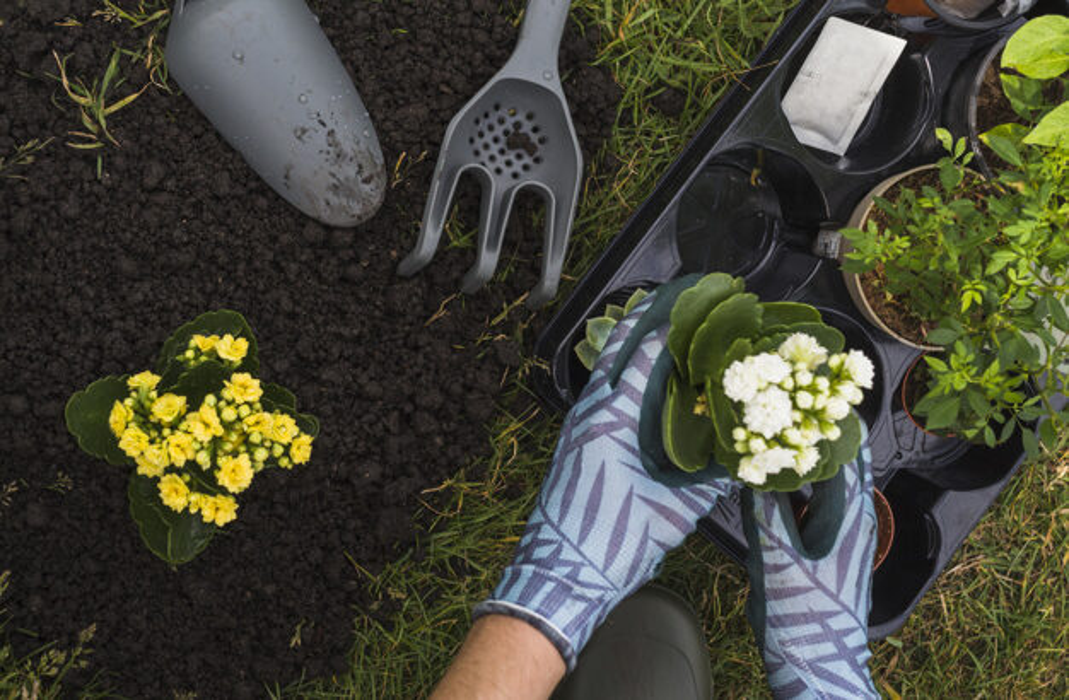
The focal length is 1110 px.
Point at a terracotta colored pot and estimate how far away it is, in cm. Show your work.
Pixel: (847, 248)
Endpoints: (875, 186), (876, 326)
Apparent size = √((876 - 875)² + (326 - 186)²) = 140 px
True size ≈ 9.5 cm
Depth = focal length · true size / apparent size = 1110 · 9.5 / 140 = 75.3 cm
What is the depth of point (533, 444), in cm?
85.0
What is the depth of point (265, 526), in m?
0.781
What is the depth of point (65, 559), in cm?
75.5
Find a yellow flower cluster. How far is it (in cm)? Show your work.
Pixel: (205, 437)
Endpoints: (111, 431), (311, 446)
Apparent size = √((311 - 111)² + (446 - 431)²) = 201 px
True size ≈ 11.5 cm
Depth = focal length · true size / apparent size = 1110 · 11.5 / 201 = 63.5 cm
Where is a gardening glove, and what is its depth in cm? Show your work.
Pixel: (600, 506)
Endpoints: (555, 646), (661, 304)
Apparent size = √((661 - 555)² + (646 - 304)²) = 358 px
True size ≈ 23.5 cm
Depth = focal length · true size / apparent size = 1110 · 23.5 / 358 = 72.9 cm
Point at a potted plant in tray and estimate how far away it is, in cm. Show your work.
Pixel: (977, 282)
Endpoints: (963, 142), (994, 443)
Apparent size = √((994 - 963)² + (443 - 142)²) = 303 px
True size ≈ 17.8 cm
Depth = focal length · true size / apparent size = 1110 · 17.8 / 303 = 65.2 cm
